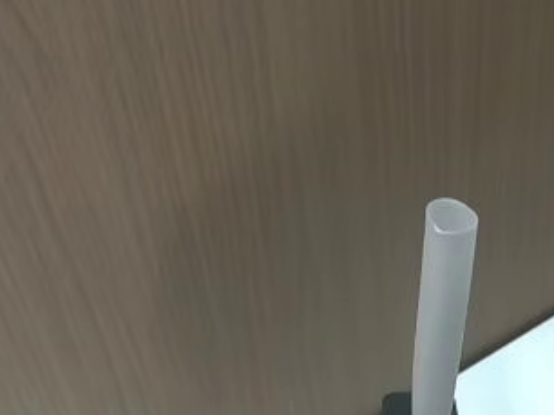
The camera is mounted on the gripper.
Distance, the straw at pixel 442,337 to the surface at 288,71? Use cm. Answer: 22.1
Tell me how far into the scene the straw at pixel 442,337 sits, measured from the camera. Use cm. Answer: 15.1
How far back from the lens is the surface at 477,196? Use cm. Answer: 45.8
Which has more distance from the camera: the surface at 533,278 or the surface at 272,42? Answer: surface at 533,278
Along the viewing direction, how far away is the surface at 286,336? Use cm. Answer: 41.8
